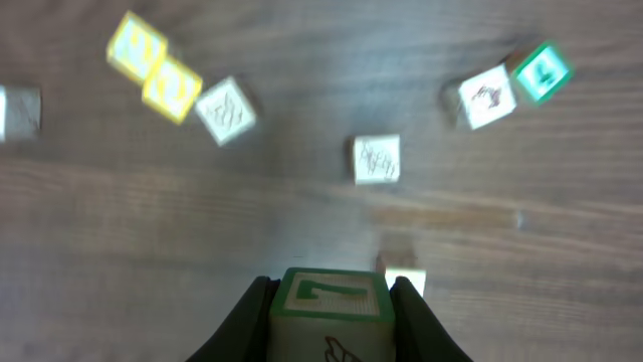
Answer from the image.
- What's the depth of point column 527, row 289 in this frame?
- 27.8 cm.
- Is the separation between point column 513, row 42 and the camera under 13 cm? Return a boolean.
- False
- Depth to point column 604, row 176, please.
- 25.8 cm.
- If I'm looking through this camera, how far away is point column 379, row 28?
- 23.1 cm.
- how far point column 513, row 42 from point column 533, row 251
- 16.8 cm.
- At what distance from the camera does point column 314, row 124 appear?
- 24.4 cm.
